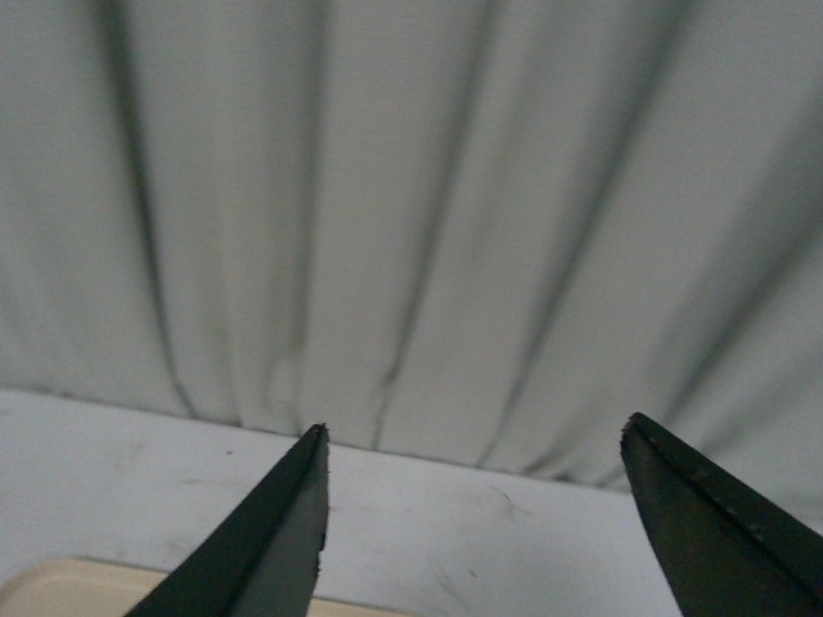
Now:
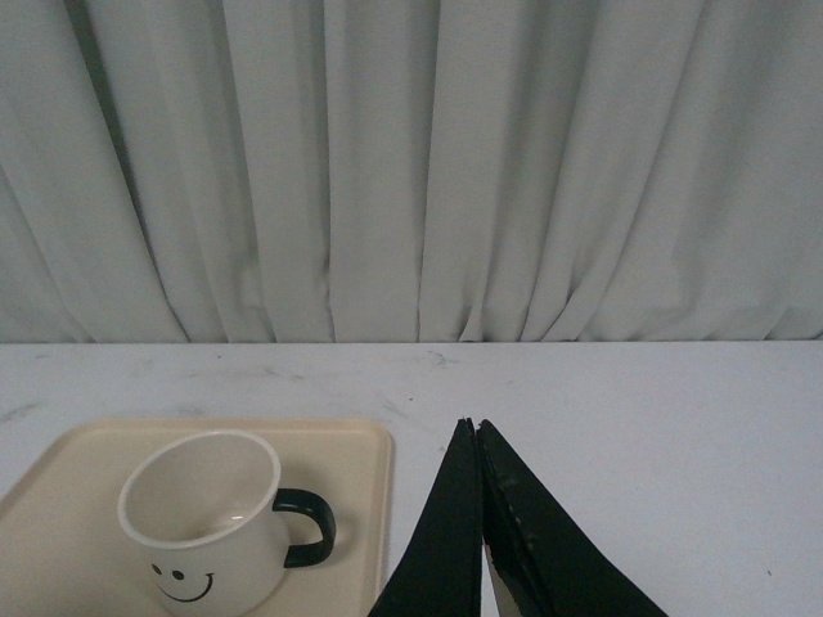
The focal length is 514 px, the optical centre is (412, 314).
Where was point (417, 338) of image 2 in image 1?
[478, 464]
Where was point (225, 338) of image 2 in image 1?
[240, 423]
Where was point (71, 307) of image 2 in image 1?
[46, 363]
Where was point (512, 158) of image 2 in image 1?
[682, 308]
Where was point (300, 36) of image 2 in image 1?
[440, 103]
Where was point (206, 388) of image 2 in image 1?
[208, 509]
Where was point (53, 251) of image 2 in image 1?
[29, 303]
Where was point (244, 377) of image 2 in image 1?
hidden
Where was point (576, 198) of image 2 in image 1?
[752, 372]
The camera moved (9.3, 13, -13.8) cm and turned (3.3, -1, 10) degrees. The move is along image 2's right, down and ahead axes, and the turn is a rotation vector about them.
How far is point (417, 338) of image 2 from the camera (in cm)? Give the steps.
In image 1: (478, 464)
Lens distortion: small
With the camera's turn undone = (478, 464) rotated by (-3.3, 1, -10) degrees = (517, 482)
Disparity in y = 482 - 338 = 144 px
Pixels from centre = 482 - 314 = 168 px
Depth = (focal length * move down - pixels from centre * move ahead) / disparity = (514 * 13 - 168 * (-13.8)) / 144 = (6682 - (-2318.4)) / 144 = 9000.4 / 144 = 62.5 cm
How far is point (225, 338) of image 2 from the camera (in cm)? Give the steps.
In image 1: (240, 423)
Lens distortion: small
With the camera's turn undone = (240, 423) rotated by (-3.3, 1, -10) degrees = (272, 481)
Disparity in y = 481 - 338 = 143 px
Pixels from centre = 481 - 314 = 167 px
Depth = (focal length * move down - pixels from centre * move ahead) / disparity = (514 * 13 - 167 * (-13.8)) / 143 = (6682 - (-2304.6)) / 143 = 8986.6 / 143 = 62.8 cm
